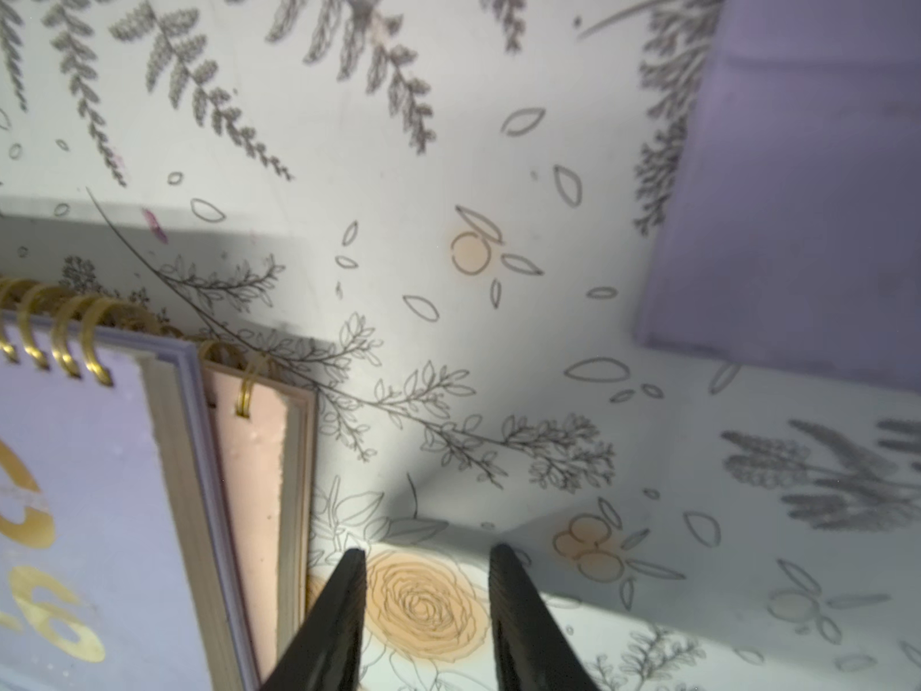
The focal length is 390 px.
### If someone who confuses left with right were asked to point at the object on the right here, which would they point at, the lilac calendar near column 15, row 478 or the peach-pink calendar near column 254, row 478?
the lilac calendar

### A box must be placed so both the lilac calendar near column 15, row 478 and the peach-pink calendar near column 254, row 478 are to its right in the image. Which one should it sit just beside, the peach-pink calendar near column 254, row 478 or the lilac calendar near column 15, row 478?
the lilac calendar

